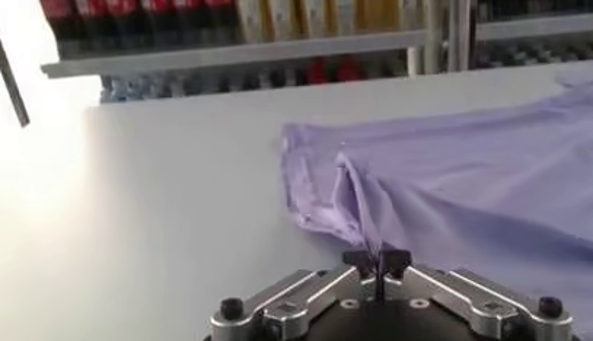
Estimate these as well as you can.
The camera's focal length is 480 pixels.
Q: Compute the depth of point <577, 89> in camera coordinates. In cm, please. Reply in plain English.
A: Measured from the camera, point <577, 89> is 51.2 centimetres away.
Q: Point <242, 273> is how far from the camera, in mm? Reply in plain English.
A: Looking through the camera, point <242, 273> is about 329 millimetres away.
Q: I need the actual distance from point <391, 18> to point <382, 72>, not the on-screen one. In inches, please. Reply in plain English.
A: The Euclidean distance from point <391, 18> to point <382, 72> measures 8.6 inches.
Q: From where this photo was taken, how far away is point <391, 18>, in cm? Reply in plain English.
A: From the viewpoint of this photo, point <391, 18> is 110.5 centimetres away.
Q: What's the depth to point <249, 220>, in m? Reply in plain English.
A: The camera sees point <249, 220> at a depth of 0.381 metres.
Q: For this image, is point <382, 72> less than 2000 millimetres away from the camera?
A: Yes.
